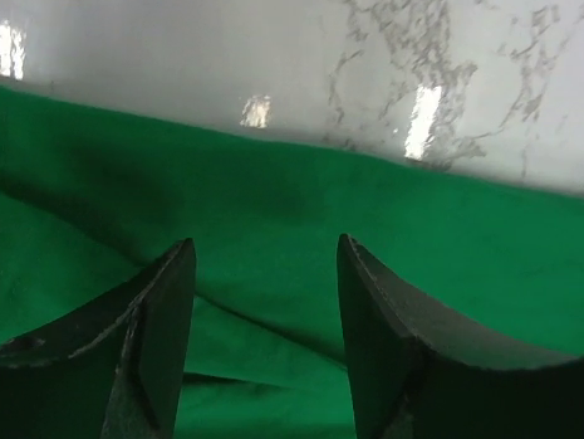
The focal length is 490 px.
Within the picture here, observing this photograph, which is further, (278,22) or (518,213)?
(518,213)

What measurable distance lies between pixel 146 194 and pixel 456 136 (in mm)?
114

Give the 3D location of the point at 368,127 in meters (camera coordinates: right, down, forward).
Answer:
(0.026, -0.032, 0.171)

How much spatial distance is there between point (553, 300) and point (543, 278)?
0.016 metres

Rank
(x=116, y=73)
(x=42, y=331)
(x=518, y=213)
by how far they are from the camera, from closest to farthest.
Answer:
(x=42, y=331)
(x=116, y=73)
(x=518, y=213)

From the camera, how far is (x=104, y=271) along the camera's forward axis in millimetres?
150

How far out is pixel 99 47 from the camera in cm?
13.1

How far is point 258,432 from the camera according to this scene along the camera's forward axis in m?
0.202

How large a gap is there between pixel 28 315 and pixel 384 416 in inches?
4.23

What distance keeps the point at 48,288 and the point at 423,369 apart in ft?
0.380

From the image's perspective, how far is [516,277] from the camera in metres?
0.219

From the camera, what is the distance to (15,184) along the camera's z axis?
136 millimetres

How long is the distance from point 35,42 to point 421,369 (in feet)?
0.404

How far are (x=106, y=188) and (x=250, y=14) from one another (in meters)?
0.067

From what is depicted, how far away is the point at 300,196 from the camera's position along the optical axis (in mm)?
167

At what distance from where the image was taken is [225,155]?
0.152 meters

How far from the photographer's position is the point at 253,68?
0.487 feet

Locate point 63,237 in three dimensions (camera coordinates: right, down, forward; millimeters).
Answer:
(-68, 5, 143)

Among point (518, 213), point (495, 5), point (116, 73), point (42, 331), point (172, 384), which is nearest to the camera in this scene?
point (42, 331)

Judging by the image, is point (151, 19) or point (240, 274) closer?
point (151, 19)

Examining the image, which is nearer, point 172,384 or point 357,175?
point 172,384

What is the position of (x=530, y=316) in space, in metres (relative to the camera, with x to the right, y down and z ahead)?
(0.109, 0.044, 0.232)

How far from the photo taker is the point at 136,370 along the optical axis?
0.084 meters
